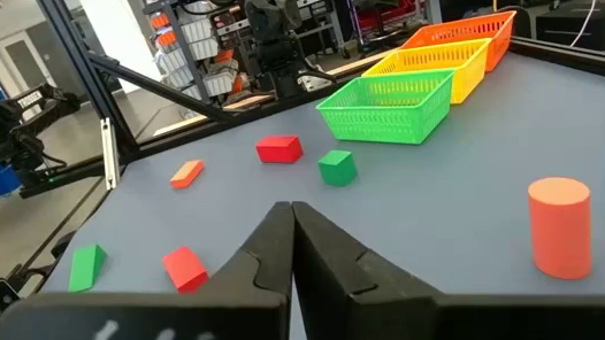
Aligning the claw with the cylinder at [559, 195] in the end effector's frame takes 15.8 cm right and 3.8 cm down.
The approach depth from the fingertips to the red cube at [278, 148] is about 37.4 cm.
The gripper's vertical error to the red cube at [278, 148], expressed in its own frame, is 11.3 cm down.
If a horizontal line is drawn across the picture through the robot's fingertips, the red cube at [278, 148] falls above it.
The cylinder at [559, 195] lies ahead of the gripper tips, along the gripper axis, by 8.8 cm.
